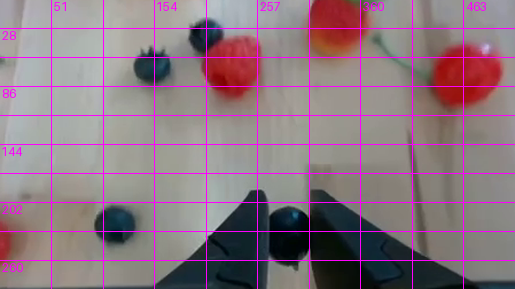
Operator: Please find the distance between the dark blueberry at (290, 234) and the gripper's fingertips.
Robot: About 0.3 inches
